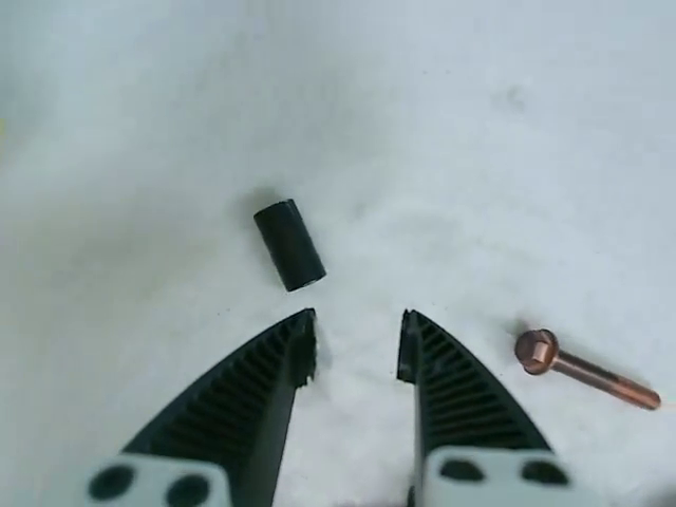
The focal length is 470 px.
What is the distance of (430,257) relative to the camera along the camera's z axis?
0.202m

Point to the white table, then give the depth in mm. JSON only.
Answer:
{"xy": [475, 126], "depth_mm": 207}

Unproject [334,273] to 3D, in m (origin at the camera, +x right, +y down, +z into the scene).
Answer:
(-0.006, 0.008, 0.196)

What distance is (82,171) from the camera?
184 millimetres

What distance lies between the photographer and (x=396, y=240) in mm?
200

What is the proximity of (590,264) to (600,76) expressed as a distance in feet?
0.279

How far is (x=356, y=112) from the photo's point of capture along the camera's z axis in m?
0.200

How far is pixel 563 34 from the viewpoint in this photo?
0.214m

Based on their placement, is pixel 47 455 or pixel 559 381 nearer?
pixel 47 455

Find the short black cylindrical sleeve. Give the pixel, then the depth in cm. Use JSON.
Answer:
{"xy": [288, 244], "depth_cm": 18.1}

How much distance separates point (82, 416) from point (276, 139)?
5.12 inches

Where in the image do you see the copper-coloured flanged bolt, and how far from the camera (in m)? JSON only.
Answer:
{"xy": [581, 367], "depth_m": 0.201}

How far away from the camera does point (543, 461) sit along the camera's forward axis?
0.079 metres

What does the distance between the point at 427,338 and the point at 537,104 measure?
14.2 centimetres

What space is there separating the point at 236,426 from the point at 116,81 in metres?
0.156

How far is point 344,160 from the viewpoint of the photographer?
0.198m

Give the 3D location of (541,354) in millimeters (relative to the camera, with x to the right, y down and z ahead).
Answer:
(78, 41, 194)

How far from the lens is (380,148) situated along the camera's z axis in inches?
7.89
